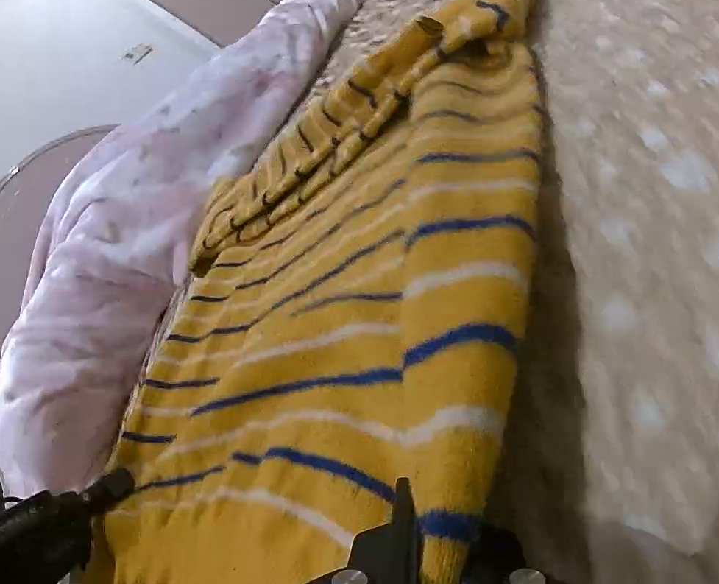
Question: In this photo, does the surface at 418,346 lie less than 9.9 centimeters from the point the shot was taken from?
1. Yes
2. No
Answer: 2. No

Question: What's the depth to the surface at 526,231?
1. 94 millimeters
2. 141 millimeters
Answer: 2. 141 millimeters

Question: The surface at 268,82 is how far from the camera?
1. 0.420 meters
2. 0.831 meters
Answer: 2. 0.831 meters

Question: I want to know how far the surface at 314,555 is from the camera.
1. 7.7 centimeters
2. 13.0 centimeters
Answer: 2. 13.0 centimeters

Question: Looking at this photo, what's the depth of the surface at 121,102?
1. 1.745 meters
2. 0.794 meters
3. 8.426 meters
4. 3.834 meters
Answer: 1. 1.745 meters

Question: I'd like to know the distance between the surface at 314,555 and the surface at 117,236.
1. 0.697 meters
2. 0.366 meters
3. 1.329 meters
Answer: 1. 0.697 meters

